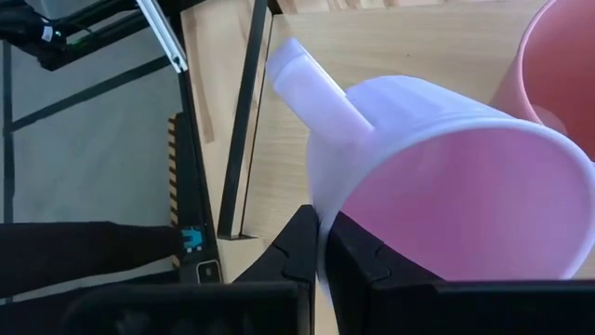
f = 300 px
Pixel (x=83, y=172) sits 157 cm from the camera.
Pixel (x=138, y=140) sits 151 cm from the camera.
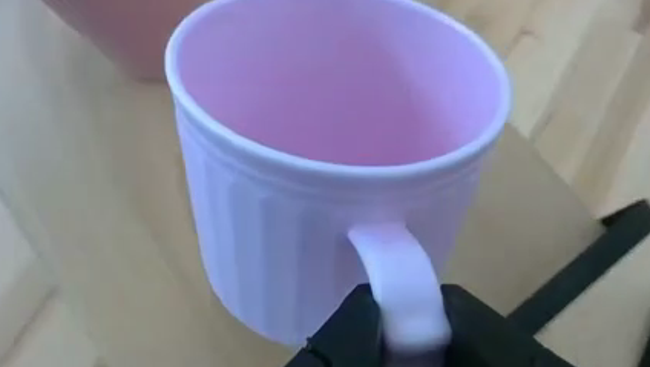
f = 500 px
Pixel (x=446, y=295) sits 10 cm from the camera.
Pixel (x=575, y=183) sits 36 cm from the camera.
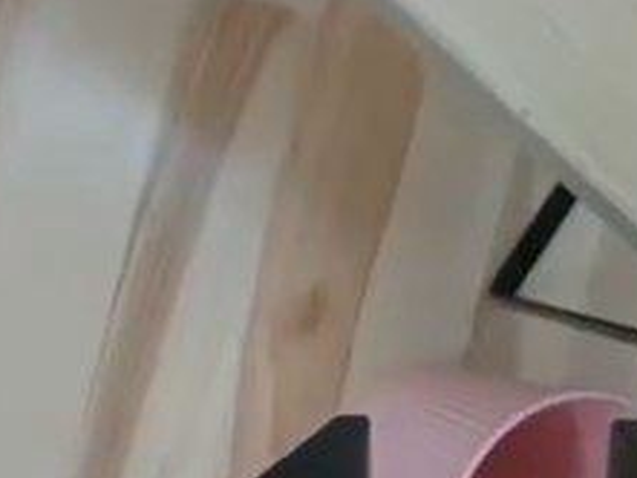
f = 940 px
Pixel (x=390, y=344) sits 34 cm from the camera.
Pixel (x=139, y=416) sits 32 cm from the camera.
